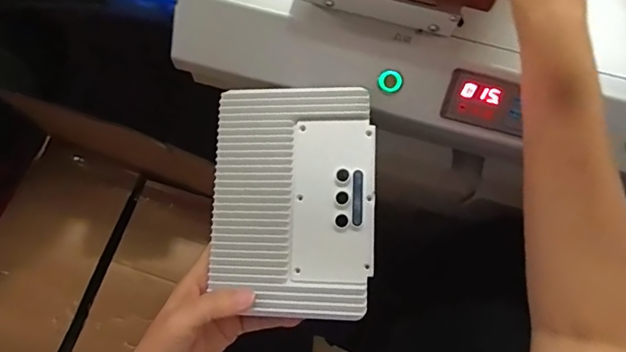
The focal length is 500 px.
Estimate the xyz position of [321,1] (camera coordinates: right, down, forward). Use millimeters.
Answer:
(7, -145, 414)

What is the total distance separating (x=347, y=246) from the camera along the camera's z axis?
39.6 cm

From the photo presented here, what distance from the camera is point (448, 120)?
43.1cm

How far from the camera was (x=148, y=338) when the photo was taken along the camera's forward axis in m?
0.397

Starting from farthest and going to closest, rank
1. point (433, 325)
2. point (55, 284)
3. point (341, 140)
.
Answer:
point (55, 284) → point (433, 325) → point (341, 140)

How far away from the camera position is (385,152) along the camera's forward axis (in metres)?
0.769

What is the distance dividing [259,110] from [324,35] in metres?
0.087

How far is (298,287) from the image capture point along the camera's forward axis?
397mm

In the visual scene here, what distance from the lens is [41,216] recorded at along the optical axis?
867 mm

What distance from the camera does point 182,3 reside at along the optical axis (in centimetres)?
42.9

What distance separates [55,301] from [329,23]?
682 mm

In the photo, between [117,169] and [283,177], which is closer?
[283,177]

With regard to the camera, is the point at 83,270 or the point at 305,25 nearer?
the point at 305,25

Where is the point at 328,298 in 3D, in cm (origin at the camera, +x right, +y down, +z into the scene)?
(1.2, 9.6, 39.0)

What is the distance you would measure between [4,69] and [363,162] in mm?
881

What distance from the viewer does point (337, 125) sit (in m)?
0.417

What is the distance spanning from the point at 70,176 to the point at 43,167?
0.067m

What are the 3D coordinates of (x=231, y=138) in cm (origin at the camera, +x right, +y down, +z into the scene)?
(-7.0, -3.2, 42.8)

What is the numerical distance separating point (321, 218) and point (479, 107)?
16.3 cm

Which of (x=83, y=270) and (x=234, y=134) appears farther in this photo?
(x=83, y=270)

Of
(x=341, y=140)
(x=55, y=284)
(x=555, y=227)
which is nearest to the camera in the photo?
(x=555, y=227)

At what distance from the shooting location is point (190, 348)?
41.2 cm

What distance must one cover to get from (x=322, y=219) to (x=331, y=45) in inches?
6.11
